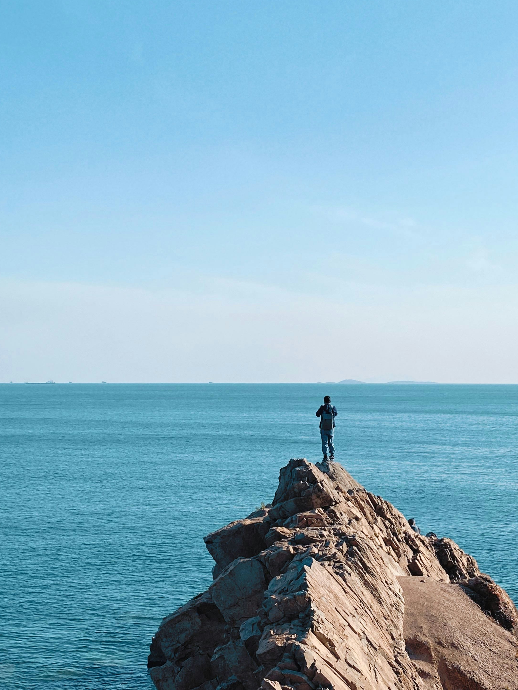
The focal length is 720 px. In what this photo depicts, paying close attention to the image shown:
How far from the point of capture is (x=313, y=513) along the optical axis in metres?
28.8

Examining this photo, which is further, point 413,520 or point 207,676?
point 413,520

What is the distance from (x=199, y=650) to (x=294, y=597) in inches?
468

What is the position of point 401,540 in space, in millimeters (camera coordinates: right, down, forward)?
(6583, 9128, 33030)

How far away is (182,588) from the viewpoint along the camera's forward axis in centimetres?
5432

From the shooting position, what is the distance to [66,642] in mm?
45713

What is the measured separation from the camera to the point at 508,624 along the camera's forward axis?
26.9m

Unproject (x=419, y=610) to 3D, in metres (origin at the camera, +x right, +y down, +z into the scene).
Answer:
(5.55, 9.25, 24.70)

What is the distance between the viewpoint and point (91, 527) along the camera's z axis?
74.3 meters

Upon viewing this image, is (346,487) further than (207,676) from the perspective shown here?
Yes

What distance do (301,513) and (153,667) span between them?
14.8 metres

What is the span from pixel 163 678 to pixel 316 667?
1615cm

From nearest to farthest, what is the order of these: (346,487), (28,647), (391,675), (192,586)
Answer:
(391,675) → (346,487) → (28,647) → (192,586)

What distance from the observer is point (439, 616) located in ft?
80.0

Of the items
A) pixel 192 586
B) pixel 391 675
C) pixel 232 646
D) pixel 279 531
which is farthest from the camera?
pixel 192 586

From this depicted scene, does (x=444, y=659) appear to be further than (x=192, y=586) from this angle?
No

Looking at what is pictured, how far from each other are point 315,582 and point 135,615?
33441 millimetres

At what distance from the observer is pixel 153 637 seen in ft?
120

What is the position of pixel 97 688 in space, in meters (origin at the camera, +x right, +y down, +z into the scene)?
(-8.87, 19.01, 39.44)

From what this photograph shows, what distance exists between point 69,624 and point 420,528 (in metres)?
34.4

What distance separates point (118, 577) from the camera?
189 feet

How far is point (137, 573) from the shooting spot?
2303 inches

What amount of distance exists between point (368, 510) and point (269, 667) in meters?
15.7
